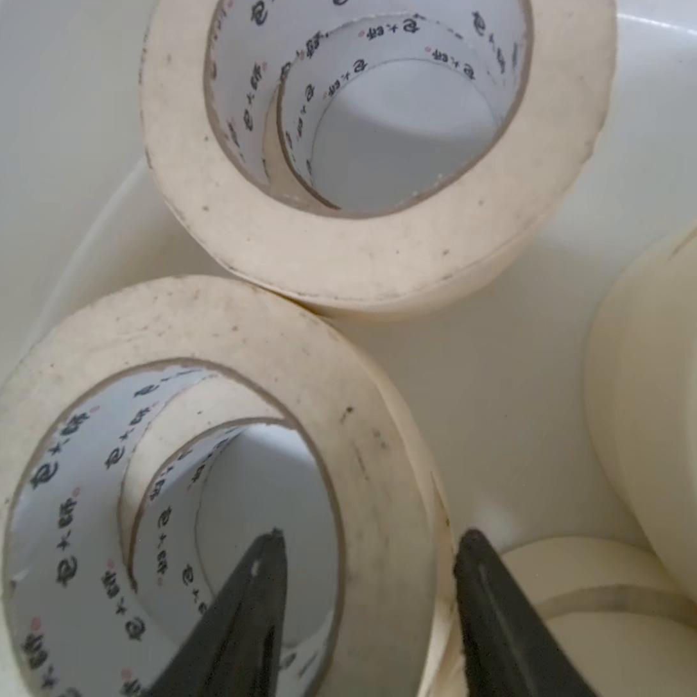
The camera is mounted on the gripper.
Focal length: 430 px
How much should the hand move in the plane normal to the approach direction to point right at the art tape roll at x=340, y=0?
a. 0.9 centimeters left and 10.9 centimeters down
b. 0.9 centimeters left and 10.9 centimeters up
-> b
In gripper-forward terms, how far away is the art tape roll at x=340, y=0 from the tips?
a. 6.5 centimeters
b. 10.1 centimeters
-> b
